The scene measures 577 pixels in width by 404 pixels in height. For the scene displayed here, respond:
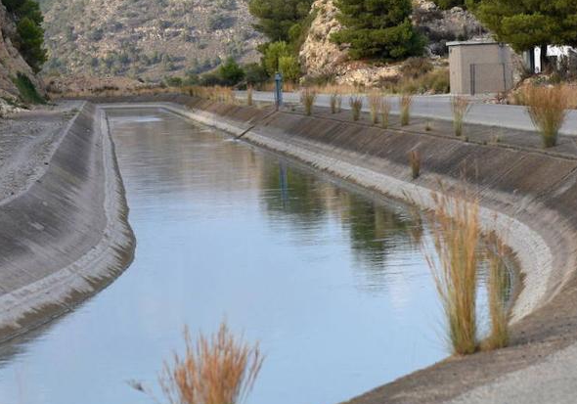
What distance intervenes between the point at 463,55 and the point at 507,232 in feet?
128

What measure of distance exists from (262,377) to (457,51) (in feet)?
159

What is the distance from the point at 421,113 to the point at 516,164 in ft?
54.5

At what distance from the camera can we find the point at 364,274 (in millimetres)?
19922

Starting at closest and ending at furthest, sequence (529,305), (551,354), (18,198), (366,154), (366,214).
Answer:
1. (551,354)
2. (529,305)
3. (18,198)
4. (366,214)
5. (366,154)

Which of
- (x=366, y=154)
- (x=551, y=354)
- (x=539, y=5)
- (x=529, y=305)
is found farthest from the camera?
(x=539, y=5)

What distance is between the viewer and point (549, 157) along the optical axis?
78.6ft

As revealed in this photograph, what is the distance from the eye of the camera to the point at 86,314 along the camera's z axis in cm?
1752

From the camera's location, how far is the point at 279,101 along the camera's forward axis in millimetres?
57849

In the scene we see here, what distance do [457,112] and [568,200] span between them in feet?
40.0

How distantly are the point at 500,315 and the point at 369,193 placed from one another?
23.0 m

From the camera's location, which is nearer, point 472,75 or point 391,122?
point 391,122

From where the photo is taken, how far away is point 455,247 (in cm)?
965

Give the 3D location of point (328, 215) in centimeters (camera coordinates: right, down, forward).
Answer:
(79, 27, 2789)

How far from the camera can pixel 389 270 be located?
20075 millimetres

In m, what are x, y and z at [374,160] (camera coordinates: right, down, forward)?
(2.15, -1.04, 34.99)

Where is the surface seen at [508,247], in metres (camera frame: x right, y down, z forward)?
(3.33, 0.69, 21.15)

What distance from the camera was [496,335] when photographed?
905cm

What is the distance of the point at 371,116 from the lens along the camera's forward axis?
40346mm

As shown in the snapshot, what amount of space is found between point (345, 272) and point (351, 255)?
5.70ft

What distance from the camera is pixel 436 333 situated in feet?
47.6

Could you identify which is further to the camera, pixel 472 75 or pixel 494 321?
pixel 472 75

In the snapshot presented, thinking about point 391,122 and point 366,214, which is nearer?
point 366,214
